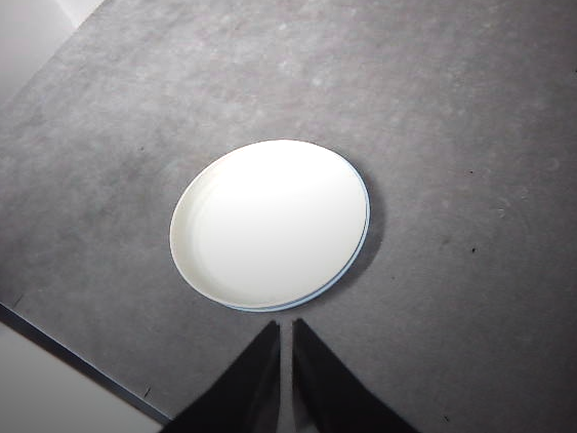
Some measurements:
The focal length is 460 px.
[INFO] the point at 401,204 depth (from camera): 0.46 m
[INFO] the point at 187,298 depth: 0.48 m
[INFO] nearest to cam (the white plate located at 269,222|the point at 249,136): the white plate located at 269,222
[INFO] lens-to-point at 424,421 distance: 0.36 m
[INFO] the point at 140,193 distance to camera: 0.57 m
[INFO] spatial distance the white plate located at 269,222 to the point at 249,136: 0.14 m
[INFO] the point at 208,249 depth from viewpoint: 0.49 m
